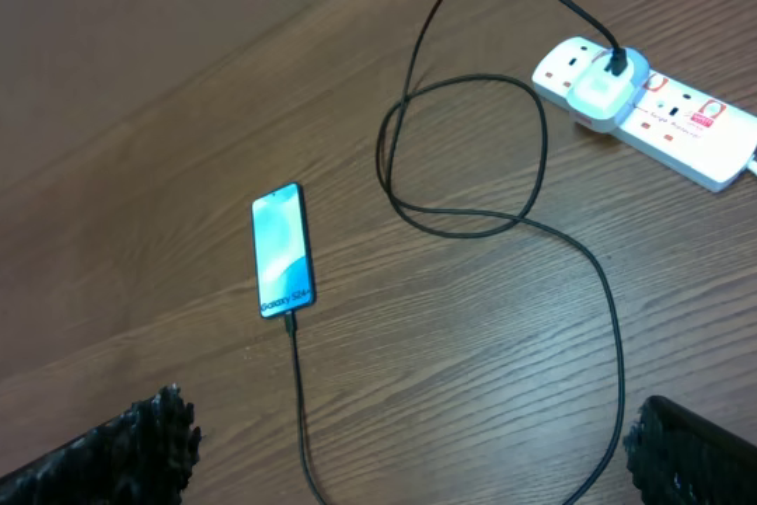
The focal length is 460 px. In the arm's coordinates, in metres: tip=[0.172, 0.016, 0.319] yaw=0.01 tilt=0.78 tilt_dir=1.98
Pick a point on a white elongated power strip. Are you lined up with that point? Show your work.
White elongated power strip: at (683, 126)
Going straight down, the gripper lands at: (560, 388)
Gap right in the image ≈ 0.120 m
Gap up in the image ≈ 0.215 m
Image right, in the arm's axes = (cos(yaw), sin(yaw)) = (cos(0.01), sin(0.01)) = (1.000, 0.010)
Image up, in the arm's axes = (-sin(yaw), cos(yaw)) = (-0.010, 1.000)
Move = gap right * image right + gap up * image up = 0.120 * (1.000, 0.010) + 0.215 * (-0.010, 1.000) = (0.118, 0.216) m
Target = tip + move = (0.172, 0.016) + (0.118, 0.216) = (0.290, 0.232) m
Length of the move = sqrt(0.118^2 + 0.216^2) = 0.246 m
Lined up (within 0.02 m)? 0.246 >= 0.02, so no
